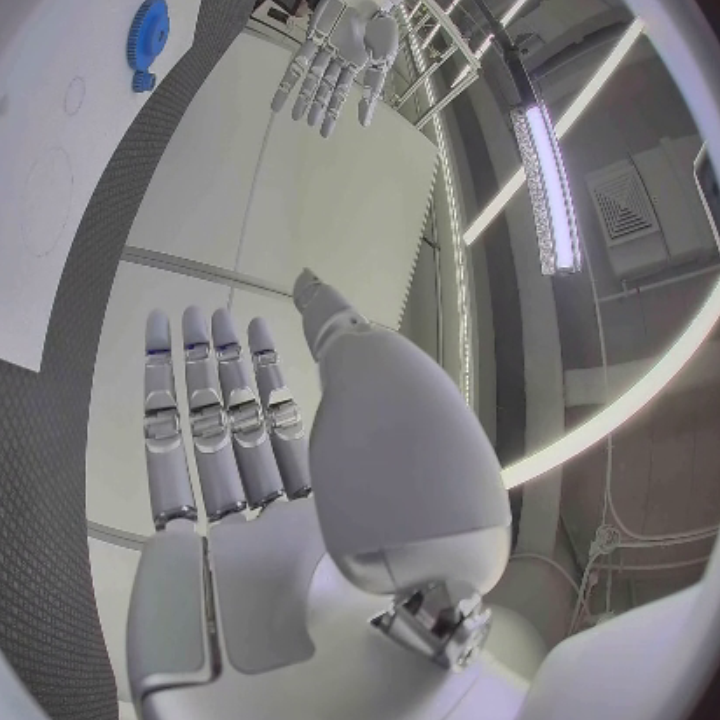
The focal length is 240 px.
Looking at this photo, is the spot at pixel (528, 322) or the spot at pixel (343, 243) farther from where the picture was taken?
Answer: the spot at pixel (528, 322)
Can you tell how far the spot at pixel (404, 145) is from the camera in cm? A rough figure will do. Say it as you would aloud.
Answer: one hundred eleven centimetres
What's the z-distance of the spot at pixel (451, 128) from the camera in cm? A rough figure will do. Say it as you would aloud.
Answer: two hundred fourteen centimetres
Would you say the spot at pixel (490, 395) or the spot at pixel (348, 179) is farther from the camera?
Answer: the spot at pixel (490, 395)
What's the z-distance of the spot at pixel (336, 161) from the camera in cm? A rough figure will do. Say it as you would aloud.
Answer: ninety-seven centimetres
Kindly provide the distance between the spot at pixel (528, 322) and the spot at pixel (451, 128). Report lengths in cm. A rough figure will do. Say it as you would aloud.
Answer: one hundred ninety-two centimetres
